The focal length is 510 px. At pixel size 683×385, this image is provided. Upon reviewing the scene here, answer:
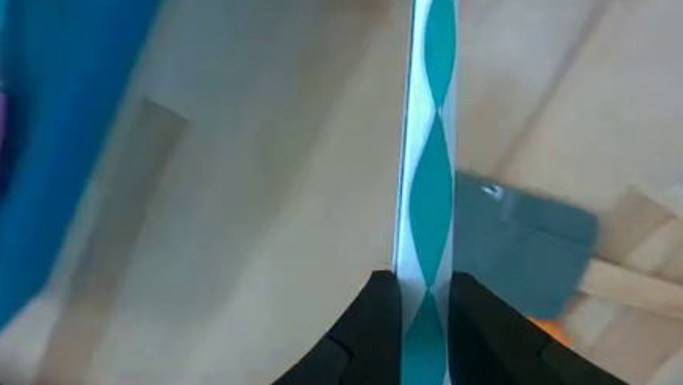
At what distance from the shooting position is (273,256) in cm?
26.7

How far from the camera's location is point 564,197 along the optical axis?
242mm

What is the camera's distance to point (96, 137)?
0.834 ft

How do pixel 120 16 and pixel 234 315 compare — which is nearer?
pixel 120 16

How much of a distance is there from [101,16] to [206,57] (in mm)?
49

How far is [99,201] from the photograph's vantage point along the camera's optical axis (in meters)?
0.267

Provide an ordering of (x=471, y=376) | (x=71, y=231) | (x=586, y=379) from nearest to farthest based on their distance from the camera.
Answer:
(x=586, y=379), (x=471, y=376), (x=71, y=231)

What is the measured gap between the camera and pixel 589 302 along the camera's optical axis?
25.8cm

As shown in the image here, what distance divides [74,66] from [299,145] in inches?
4.31

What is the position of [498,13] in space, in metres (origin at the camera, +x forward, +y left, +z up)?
(0.221, -0.069, 0.079)

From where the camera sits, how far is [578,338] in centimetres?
26.5

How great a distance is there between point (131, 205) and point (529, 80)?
8.07 inches

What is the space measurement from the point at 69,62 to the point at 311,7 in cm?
11.6

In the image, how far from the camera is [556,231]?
0.242m

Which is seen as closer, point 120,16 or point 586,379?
point 586,379

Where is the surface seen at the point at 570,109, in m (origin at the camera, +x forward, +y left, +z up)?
(0.230, -0.107, 0.039)

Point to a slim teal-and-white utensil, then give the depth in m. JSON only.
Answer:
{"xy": [430, 106], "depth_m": 0.093}

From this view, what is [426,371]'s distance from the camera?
95 mm
